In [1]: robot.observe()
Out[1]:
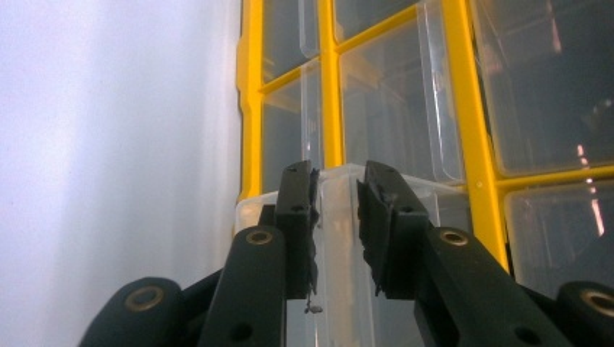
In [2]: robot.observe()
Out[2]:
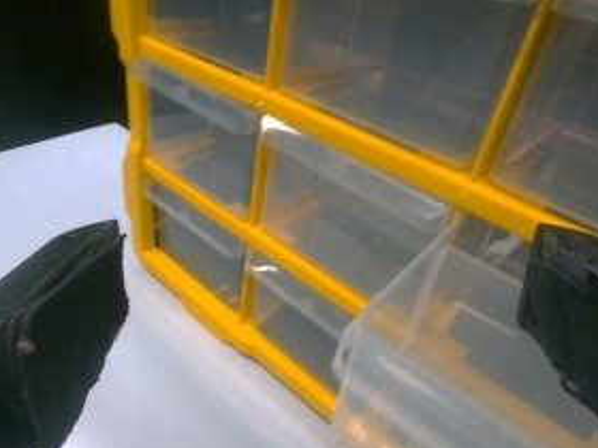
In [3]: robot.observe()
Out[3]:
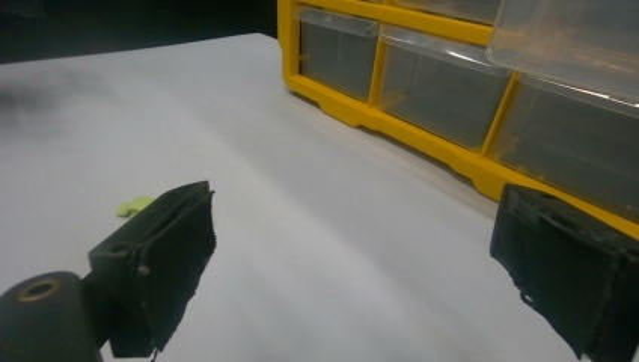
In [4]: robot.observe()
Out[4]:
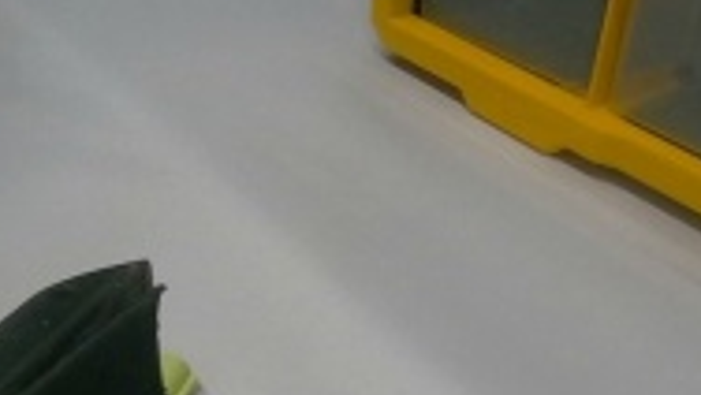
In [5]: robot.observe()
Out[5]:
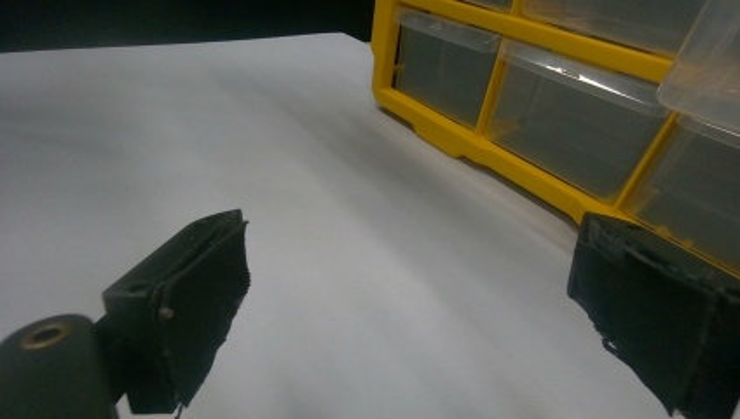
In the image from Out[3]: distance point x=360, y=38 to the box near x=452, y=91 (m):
0.11
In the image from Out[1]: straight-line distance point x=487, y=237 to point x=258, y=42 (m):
0.27
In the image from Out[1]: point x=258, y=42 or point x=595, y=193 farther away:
point x=258, y=42
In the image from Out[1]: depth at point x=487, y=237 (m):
0.15
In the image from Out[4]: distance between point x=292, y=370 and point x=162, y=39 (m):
0.25
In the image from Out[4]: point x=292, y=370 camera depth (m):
0.23
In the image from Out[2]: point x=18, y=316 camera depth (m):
0.05
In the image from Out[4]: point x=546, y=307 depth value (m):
0.26
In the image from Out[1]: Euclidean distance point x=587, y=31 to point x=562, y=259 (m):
0.11
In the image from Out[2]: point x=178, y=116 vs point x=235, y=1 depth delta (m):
0.07
